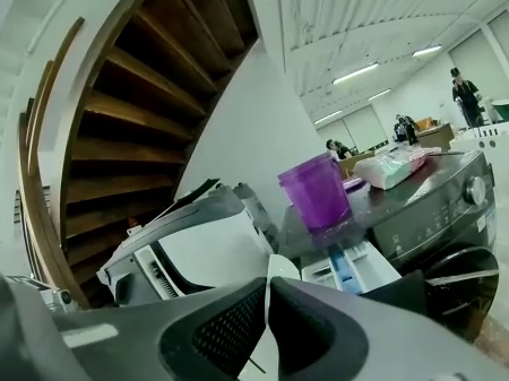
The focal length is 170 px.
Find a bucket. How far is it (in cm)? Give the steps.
Pixel: (313, 187)
Opposite edges: (294, 205), (341, 182)
Apparent size = √((341 - 294)² + (205 - 182)²) = 52 px
Actual size ≈ 13.2 cm
Distance from the camera = focal length × actual size / apparent size = 170 × 13.2 / 52 = 43.2 cm
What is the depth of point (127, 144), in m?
1.005
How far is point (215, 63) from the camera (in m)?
1.335
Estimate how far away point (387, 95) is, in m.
3.658
